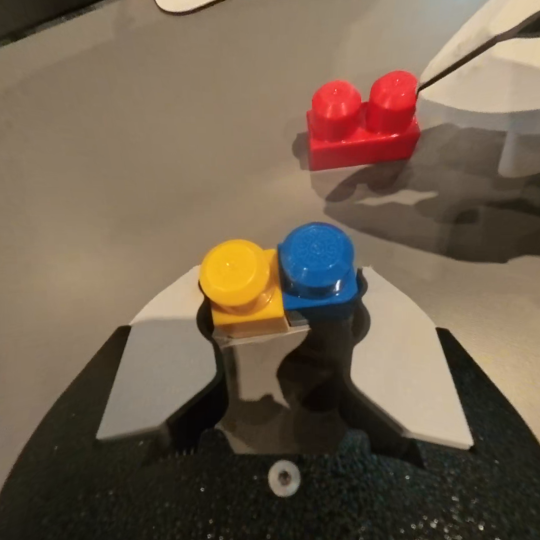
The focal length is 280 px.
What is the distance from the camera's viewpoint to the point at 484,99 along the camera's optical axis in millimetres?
86

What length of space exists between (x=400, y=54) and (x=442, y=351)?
235 millimetres

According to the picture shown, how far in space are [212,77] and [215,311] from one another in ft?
0.694

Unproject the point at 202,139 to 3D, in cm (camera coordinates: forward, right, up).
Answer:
(21.0, -4.8, 9.3)

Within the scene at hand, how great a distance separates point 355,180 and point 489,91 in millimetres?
94

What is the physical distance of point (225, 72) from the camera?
23.4 cm

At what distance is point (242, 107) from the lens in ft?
0.711

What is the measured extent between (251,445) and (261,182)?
155mm

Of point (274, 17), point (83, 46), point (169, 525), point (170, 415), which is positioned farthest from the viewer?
point (83, 46)

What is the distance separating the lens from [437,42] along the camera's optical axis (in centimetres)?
21.3

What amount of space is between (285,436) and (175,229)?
13.8 cm

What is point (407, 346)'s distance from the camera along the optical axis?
3.13 inches

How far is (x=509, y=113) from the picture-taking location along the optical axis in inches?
3.30

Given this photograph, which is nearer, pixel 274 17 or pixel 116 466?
pixel 116 466

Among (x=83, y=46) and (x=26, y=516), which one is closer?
(x=26, y=516)

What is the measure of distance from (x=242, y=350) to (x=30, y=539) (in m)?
0.105

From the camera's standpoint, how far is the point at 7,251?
196mm

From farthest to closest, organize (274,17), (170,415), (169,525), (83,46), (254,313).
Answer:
(83,46) → (274,17) → (254,313) → (170,415) → (169,525)

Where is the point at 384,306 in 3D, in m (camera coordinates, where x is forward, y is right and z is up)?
(0.096, 0.041, -0.014)

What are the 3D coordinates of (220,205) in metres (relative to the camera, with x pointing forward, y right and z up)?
(0.185, -0.031, 0.040)

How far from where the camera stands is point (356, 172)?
179mm

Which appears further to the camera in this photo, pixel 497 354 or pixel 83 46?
pixel 83 46

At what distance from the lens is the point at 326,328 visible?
144mm
